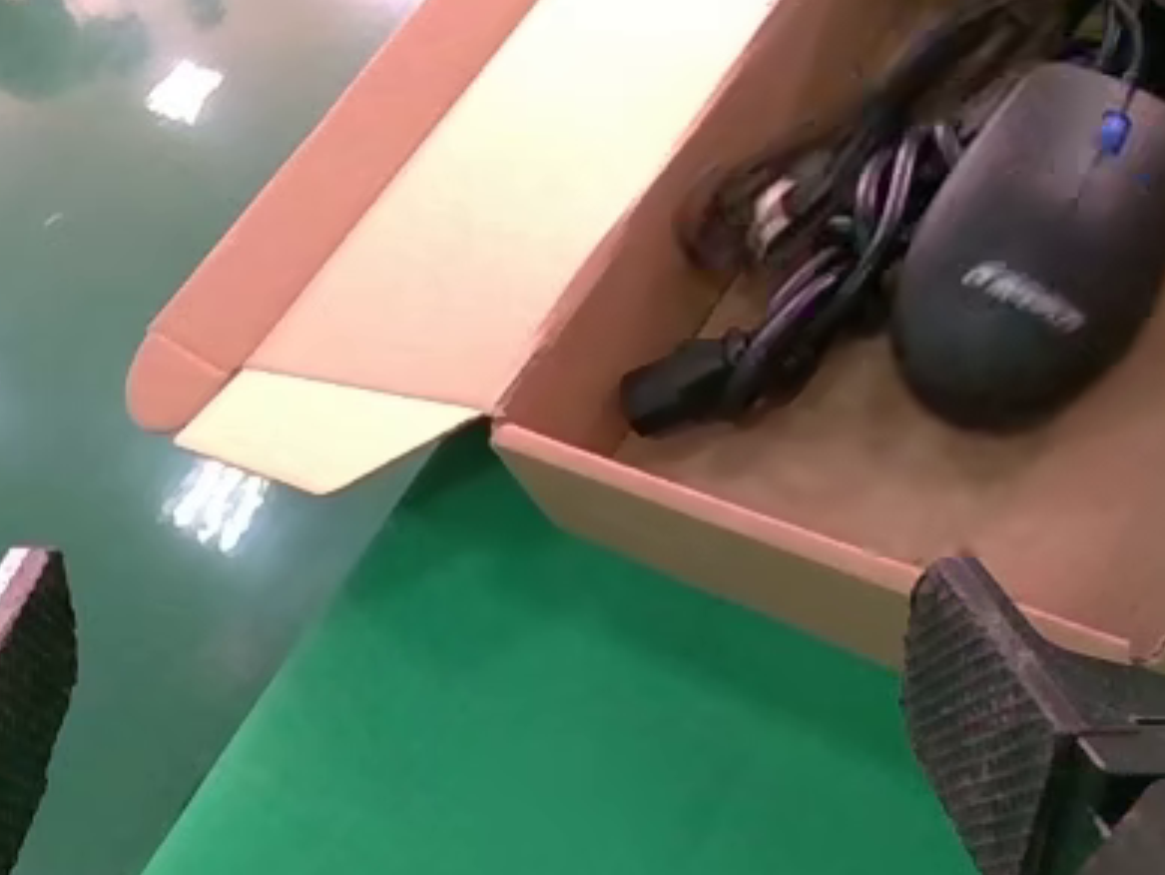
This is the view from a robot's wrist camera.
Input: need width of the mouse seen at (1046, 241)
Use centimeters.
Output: 6 cm.
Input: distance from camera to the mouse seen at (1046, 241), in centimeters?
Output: 32 cm.
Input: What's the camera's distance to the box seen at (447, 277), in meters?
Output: 0.46 m.
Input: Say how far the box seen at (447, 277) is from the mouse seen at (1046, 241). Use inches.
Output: 8 in.
